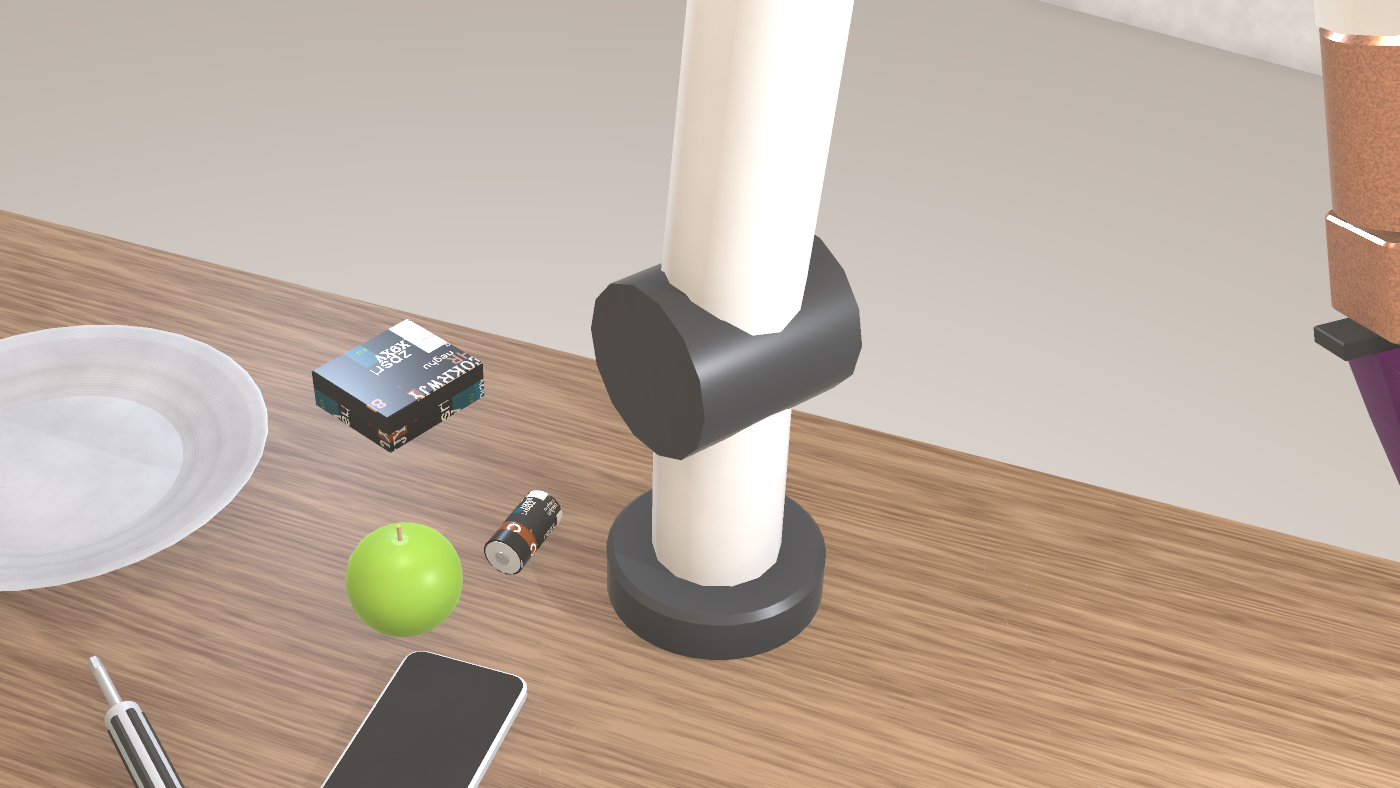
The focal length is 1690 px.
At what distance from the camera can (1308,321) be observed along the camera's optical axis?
8.994ft

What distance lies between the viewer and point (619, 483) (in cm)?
106.8

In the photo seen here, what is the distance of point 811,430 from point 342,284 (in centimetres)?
177.0

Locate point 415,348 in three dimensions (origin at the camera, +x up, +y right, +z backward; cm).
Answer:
(3.0, -19.0, -112.8)

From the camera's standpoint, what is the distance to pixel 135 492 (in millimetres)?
1042

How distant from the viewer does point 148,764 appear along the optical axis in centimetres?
85.5

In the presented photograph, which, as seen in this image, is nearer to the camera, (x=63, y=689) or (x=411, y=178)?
(x=63, y=689)

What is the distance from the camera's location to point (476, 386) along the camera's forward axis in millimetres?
1124

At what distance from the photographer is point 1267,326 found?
8.946ft

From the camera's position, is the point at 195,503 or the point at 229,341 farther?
the point at 229,341

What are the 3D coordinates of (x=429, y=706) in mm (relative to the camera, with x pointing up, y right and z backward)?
(-167, -145, -905)

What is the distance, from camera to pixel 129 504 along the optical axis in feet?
3.391

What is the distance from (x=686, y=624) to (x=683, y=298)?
199 millimetres

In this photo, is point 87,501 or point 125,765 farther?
point 87,501

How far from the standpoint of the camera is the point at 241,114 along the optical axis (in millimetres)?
3193

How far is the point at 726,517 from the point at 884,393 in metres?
1.663

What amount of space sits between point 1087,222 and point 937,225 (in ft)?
0.877
